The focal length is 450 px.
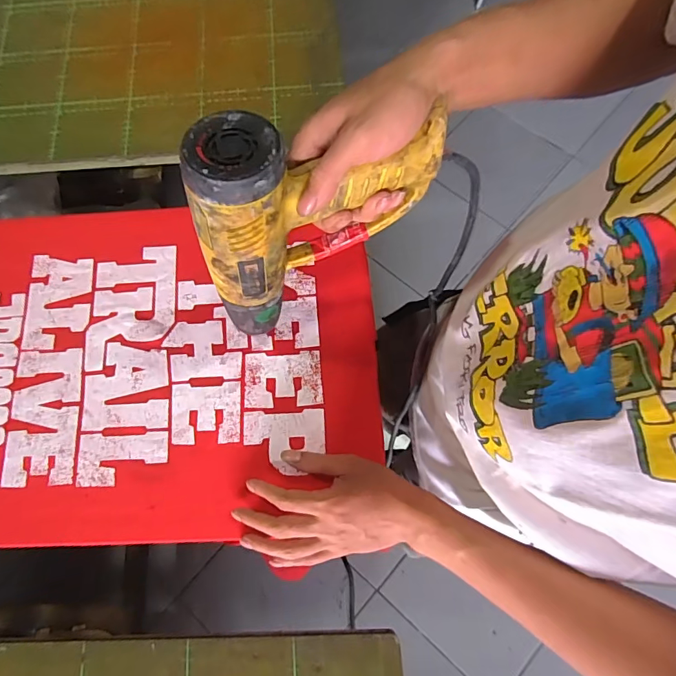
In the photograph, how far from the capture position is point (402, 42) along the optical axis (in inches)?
86.09

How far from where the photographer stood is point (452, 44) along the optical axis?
0.322m

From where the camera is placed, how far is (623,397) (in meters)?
0.241

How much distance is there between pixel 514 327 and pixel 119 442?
0.401 meters

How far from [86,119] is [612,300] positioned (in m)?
0.678

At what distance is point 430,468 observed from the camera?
1.719 feet

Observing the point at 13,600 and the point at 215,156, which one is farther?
the point at 13,600

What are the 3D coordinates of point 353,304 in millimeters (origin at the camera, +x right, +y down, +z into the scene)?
(12, -36, 533)

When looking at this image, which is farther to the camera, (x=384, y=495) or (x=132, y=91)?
(x=132, y=91)

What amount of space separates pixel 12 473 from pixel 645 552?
0.547m

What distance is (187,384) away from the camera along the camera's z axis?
48.6 centimetres

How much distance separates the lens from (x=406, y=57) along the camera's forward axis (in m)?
0.322

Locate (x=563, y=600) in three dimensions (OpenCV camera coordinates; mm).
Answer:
(168, 203, 354)

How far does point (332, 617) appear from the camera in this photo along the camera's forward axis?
4.016ft

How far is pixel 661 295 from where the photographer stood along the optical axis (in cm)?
23.2

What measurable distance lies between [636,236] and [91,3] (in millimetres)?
827

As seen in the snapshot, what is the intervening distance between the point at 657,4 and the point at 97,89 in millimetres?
635

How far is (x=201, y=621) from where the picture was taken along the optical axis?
45.37 inches

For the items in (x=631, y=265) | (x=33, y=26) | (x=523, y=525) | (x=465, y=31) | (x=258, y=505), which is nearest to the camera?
(x=631, y=265)

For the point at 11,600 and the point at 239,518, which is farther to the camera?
the point at 11,600

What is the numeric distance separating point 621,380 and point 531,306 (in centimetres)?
10.8

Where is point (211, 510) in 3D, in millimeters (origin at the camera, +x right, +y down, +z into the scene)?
(-133, 179, 435)

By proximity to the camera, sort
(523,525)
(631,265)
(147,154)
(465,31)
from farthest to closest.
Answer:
(147,154) > (523,525) > (465,31) > (631,265)
